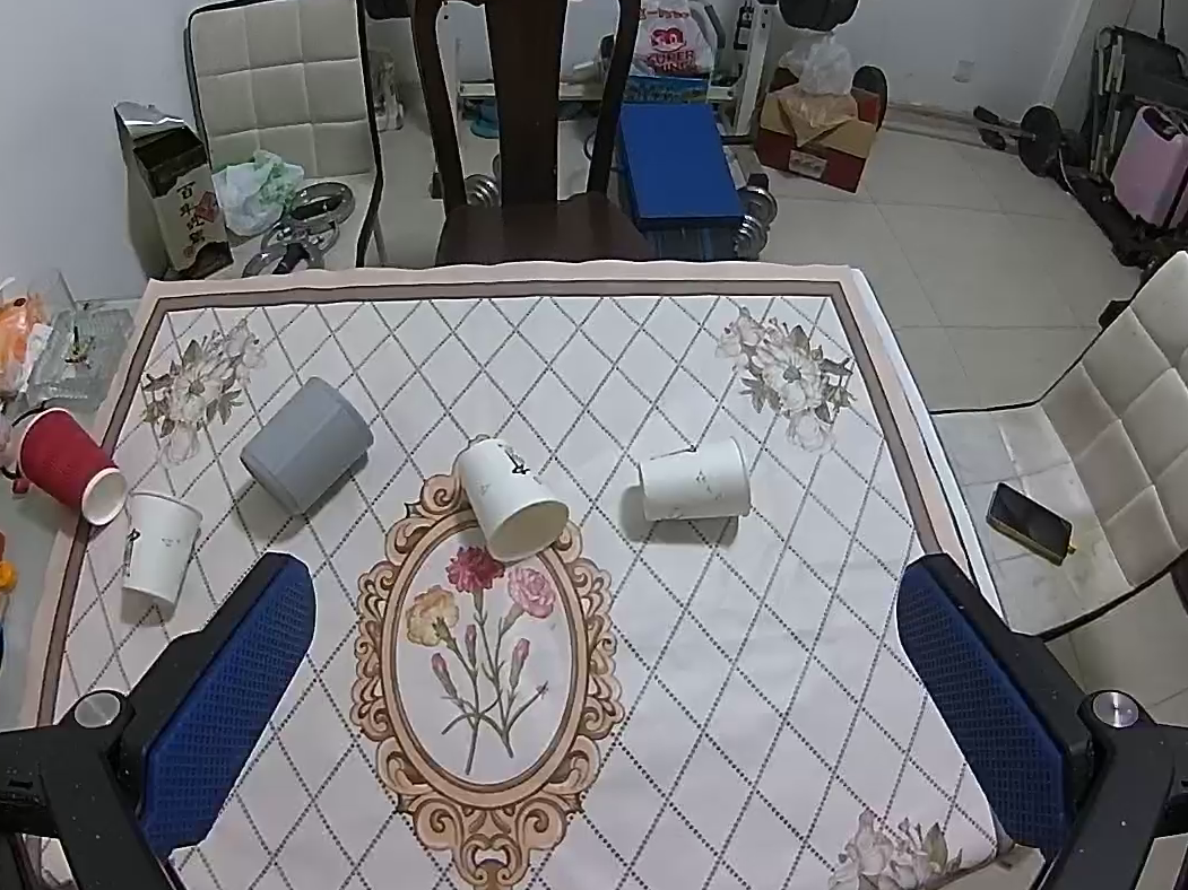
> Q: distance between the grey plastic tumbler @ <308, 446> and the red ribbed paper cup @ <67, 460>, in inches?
approx. 10.5 in
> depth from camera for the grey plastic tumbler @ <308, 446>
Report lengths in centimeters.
approx. 55.6 cm
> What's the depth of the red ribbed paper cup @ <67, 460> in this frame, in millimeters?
approx. 518 mm
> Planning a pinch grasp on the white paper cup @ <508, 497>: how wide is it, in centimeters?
approx. 6.1 cm
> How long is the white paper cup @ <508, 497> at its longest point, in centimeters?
approx. 10.6 cm
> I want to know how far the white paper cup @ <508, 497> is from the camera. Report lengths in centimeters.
approx. 54.4 cm
